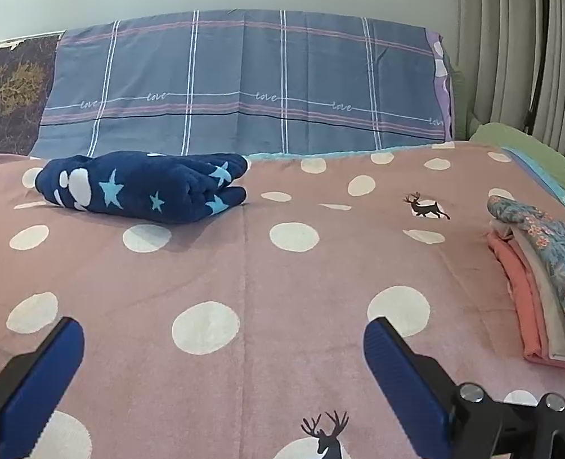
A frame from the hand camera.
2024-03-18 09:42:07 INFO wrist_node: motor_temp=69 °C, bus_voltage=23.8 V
> What is the depth value of the headboard at (245, 84) (centimetres)?
103.6 centimeters, roughly.
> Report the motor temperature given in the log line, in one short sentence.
The motor temperature is 69 °C.
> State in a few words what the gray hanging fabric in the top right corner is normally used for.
Covering a window
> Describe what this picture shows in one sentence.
A gripper reaches over a bed with a pink spotted sheet, where a rolled navy fabric with stars lies near a blue plaid cloth and a stack of folded fabrics sits on the right.
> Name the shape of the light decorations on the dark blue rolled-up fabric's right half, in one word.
Star
